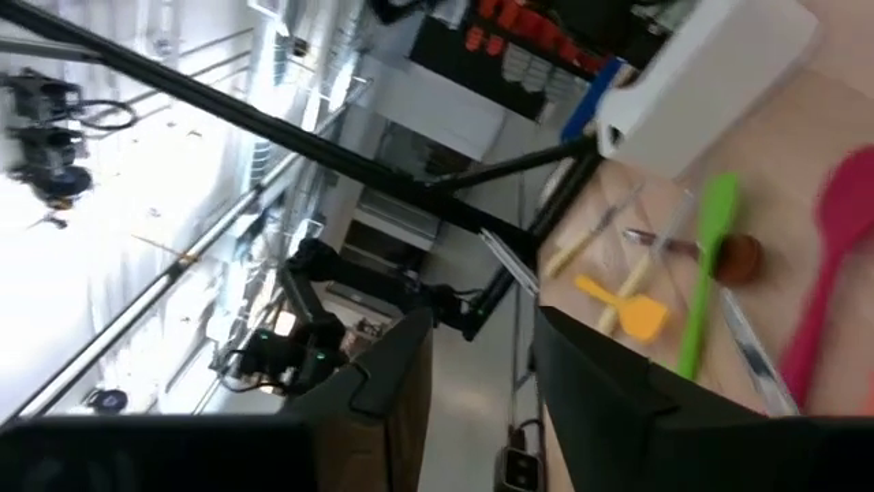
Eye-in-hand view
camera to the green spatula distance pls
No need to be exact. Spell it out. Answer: Fifteen inches
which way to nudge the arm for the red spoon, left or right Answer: Right
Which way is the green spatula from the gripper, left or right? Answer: Right
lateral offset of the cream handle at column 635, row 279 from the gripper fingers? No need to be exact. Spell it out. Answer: Right: eight inches
